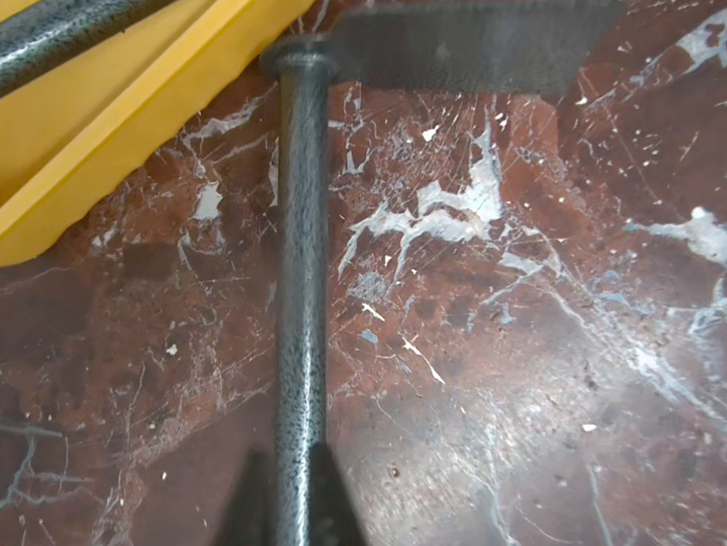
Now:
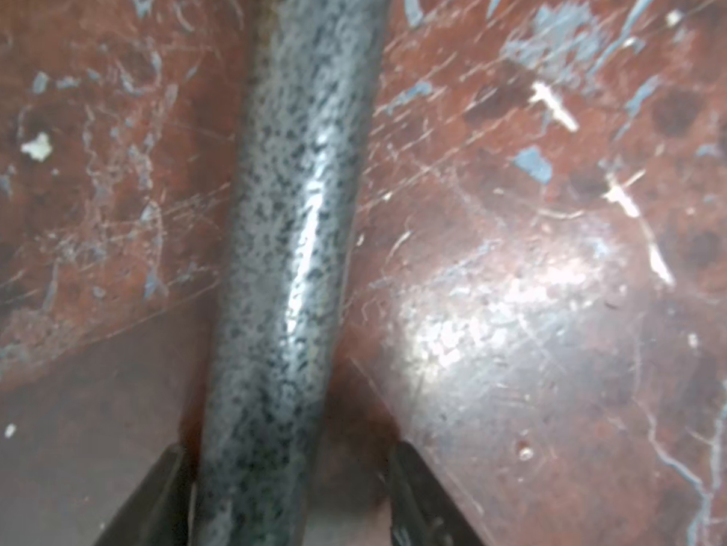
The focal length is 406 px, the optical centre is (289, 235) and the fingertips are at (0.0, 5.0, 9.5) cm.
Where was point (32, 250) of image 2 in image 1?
[171, 392]
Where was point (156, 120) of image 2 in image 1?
[215, 334]
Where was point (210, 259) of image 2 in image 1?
[241, 390]
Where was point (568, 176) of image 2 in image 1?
[385, 340]
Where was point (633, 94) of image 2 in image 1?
[405, 303]
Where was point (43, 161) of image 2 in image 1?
[174, 355]
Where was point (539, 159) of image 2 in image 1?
[371, 334]
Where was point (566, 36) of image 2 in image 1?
[371, 283]
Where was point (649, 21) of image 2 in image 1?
[404, 274]
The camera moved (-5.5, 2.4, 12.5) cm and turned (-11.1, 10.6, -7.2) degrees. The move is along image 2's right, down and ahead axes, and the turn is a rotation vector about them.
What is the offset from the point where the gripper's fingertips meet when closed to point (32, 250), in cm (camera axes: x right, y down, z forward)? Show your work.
In image 1: (171, 392)
Lens distortion: small
Without the rotation = (171, 392) rotated by (11.1, -10.6, 7.2) degrees = (78, 294)
Disparity in x = 78 - 32 = 46 px
Pixels from centre = 78 - 289 = -211 px
Depth = (focal length * move right - pixels from centre * move ahead) / disparity = (406 * (-5.5) - (-211) * 12.5) / 46 = (-2233 - (-2637.5)) / 46 = 404.5 / 46 = 8.8 cm
Right of the camera = (x - centre x) * depth / focal length = (32 - 289) * 8.8 / 406 = -5.6 cm
Down from the camera = (y - centre y) * depth / focal length = (250 - 235) * 8.8 / 406 = 0.3 cm
From the fingertips = (right, down, depth) - fingertips = (-5.6, 0.3, 8.8) - (0.0, 5.0, 9.5) = (-5.6, -4.7, -0.7) cm
If I closed now, would that point be between the fingertips? no
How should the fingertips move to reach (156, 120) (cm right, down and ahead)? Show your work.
In image 1: (215, 334)
Lens distortion: small, but non-square pixels can throw off triangulation
Depth ≈ 8.8 cm
Right of the camera ≈ -2.9 cm
Down from the camera ≈ -2.3 cm
From the fingertips = (right, down, depth) - fingertips = (-2.9, -2.3, 8.8) - (0.0, 5.0, 9.5) = (-2.9, -7.3, -0.7) cm
If I closed now, would that point be between the fingertips? no
